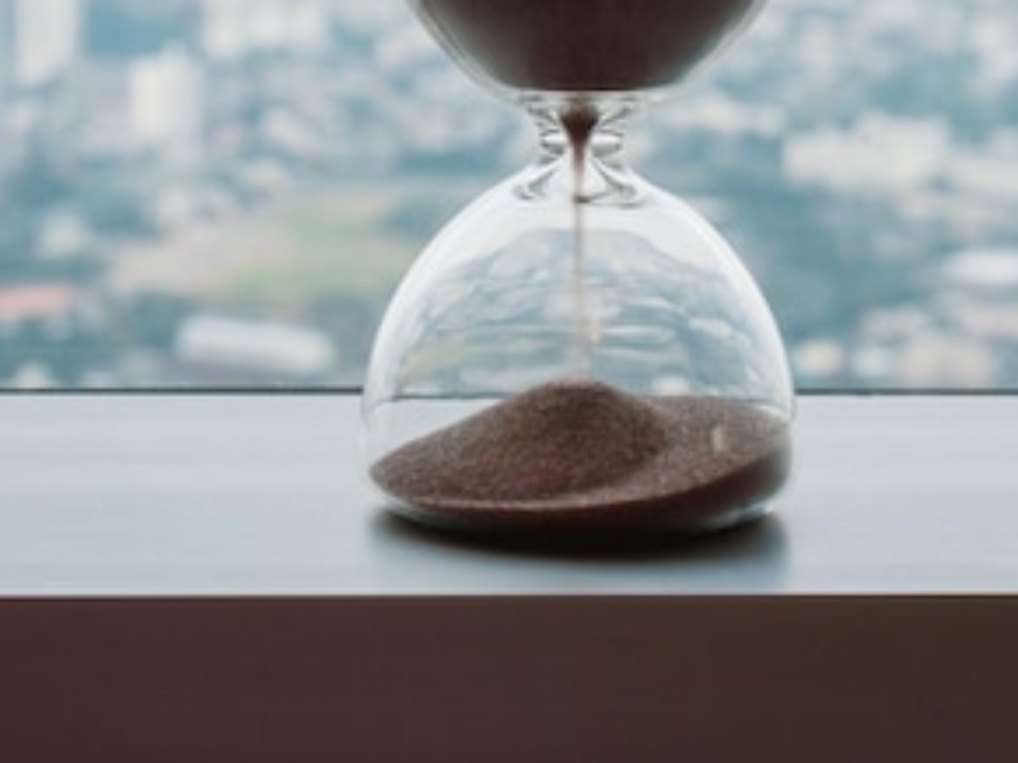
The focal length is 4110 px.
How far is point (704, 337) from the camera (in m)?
0.772
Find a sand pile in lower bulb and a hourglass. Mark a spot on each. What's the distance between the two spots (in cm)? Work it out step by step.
Sand pile in lower bulb: pixel (592, 463), depth ~ 75.8 cm
Hourglass: pixel (578, 246), depth ~ 77.4 cm
Gap in the image plane ~ 3.9 cm
Depth gap = 77.4 - 75.8 = 1.6 cm
Total distance = sqrt(gap in the image plane**2 + depth gap**2) = sqrt(3.9**2 + 1.6**2) = 4.2 cm
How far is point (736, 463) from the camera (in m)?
0.763
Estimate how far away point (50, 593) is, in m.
0.719
